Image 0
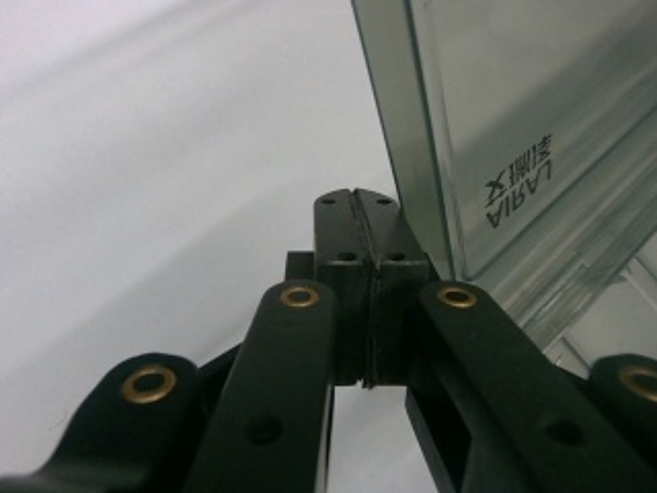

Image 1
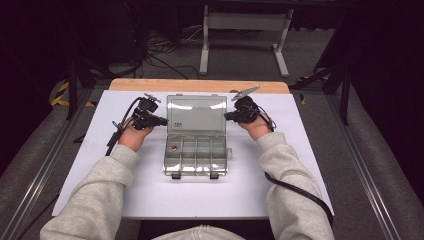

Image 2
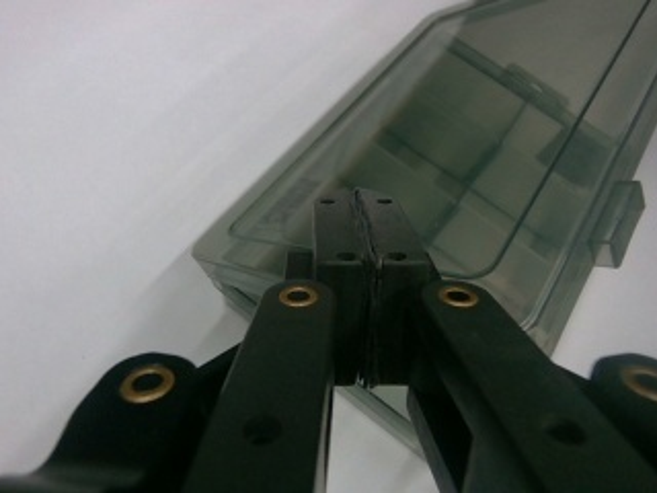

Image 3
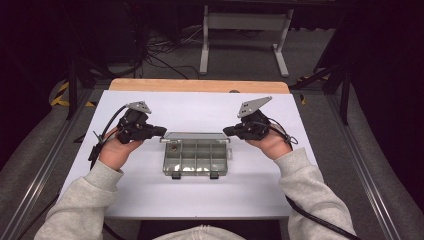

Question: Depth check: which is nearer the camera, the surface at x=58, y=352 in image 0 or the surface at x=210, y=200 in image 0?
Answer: the surface at x=58, y=352 in image 0

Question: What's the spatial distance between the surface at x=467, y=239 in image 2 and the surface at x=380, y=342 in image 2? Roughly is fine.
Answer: about 179 millimetres

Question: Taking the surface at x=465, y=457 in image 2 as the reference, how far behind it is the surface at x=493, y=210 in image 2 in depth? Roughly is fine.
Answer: about 196 millimetres

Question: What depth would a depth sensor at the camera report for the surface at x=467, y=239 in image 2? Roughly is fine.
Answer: about 253 millimetres

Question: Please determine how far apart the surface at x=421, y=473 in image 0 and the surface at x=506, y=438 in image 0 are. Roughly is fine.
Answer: about 98 millimetres

